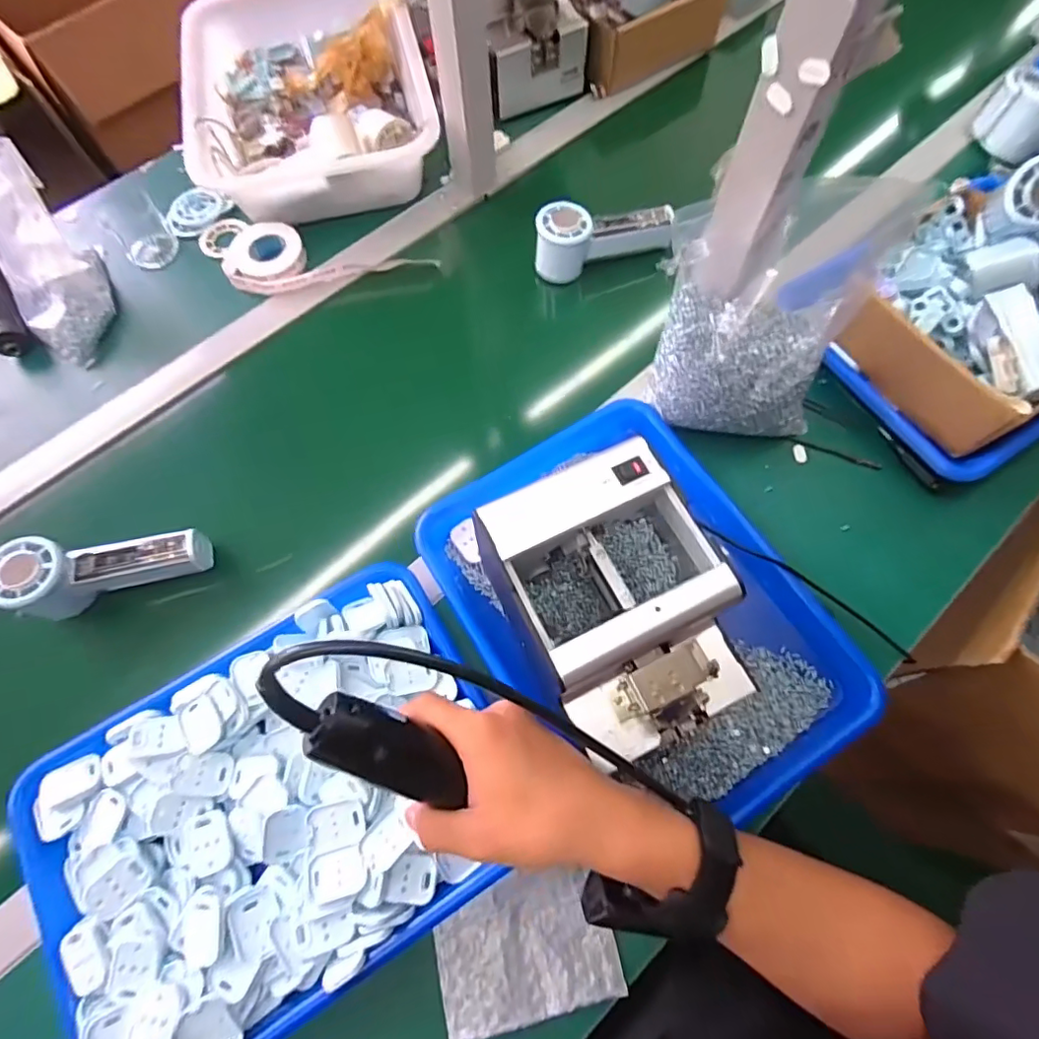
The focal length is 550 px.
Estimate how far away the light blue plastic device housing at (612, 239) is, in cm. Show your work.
Edges: (536, 242), (671, 242)
Actual span ≈ 14.8 cm
Apparent span = 671 - 536 = 135 px
Depth = focal length · actual span / apparent span = 550 · 14.8 / 135 = 60.3 cm
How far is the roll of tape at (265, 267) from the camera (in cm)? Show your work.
Edges: (221, 262), (307, 262)
Actual span ≈ 9.5 cm
Apparent span = 307 - 221 = 86 px
Depth = focal length · actual span / apparent span = 550 · 9.5 / 86 = 60.8 cm
